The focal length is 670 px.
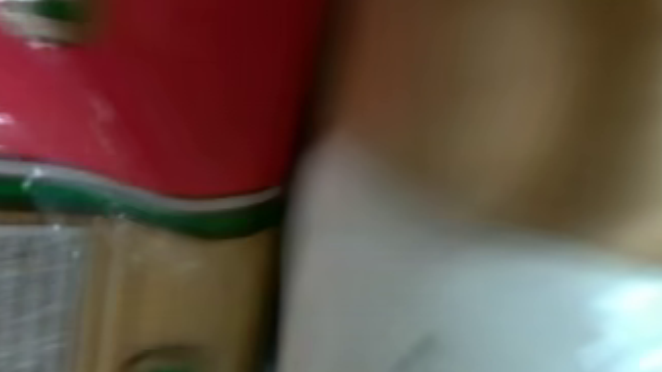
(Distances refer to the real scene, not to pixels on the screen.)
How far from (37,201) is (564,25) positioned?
73 mm

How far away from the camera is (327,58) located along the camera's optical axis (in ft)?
0.33

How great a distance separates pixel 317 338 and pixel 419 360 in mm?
13

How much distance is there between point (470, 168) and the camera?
0.284 ft

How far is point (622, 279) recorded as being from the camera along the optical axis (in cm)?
7.7

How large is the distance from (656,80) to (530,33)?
0.02m

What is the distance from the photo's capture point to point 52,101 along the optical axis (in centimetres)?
9.1

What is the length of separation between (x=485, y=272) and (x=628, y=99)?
32 millimetres

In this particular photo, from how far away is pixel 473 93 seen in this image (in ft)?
0.29

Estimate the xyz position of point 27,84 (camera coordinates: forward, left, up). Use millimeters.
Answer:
(91, 37, 13)

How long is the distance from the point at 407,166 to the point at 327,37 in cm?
2.6

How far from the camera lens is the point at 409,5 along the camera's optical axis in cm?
9.3

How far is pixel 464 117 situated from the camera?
0.288ft

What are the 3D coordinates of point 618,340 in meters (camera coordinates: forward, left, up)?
(0.076, -0.035, -0.019)

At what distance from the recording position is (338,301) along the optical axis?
83 millimetres

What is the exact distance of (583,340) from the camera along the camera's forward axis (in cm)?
7.6

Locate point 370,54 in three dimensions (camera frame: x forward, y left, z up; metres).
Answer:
(0.094, -0.006, 0.019)
